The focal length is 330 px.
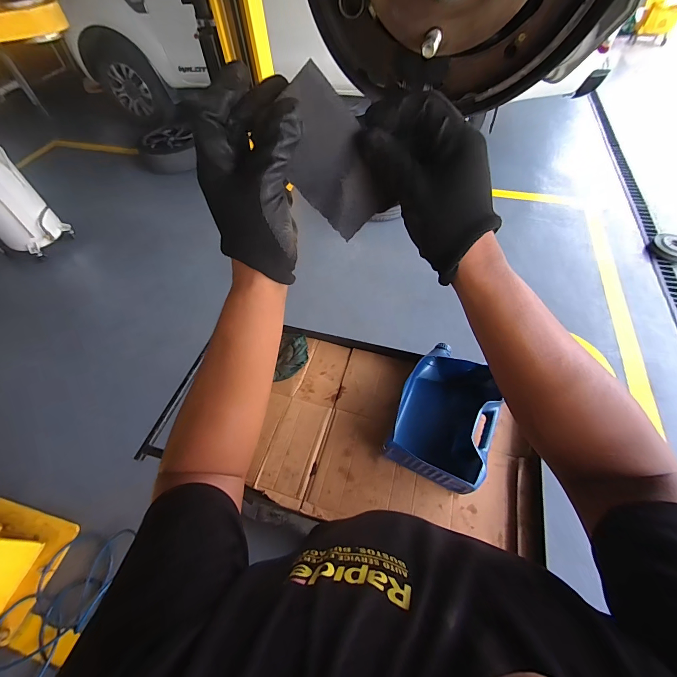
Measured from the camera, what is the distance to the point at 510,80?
0.967 ft

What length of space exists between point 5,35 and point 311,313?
1.87 meters

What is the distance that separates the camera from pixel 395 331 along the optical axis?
6.978 ft

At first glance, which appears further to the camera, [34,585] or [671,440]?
[671,440]

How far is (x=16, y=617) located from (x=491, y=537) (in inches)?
73.71

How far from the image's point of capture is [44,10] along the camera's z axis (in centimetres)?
42.7

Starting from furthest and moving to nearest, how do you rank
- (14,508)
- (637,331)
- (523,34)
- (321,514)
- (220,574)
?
(637,331), (14,508), (321,514), (523,34), (220,574)

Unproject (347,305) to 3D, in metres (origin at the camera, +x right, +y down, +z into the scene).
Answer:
(0.057, -0.220, 2.179)

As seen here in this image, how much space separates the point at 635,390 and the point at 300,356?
6.352ft

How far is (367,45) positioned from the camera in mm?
309

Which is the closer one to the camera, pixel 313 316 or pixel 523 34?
pixel 523 34

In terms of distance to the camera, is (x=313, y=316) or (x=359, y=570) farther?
(x=313, y=316)

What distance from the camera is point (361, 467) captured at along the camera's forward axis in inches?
30.05

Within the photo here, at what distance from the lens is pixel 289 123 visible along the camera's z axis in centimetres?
24.3

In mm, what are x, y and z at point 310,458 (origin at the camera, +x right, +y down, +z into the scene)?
(-65, 285, 776)

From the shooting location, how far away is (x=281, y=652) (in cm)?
18.3

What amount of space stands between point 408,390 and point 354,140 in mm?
665

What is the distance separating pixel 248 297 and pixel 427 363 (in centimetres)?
67.6

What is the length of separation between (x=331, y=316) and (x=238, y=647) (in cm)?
211.0

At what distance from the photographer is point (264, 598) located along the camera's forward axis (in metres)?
0.21

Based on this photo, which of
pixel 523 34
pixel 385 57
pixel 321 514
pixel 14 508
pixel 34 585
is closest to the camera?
pixel 523 34

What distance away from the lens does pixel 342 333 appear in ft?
7.59

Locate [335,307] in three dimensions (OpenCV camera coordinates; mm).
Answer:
(-18, -206, 2211)
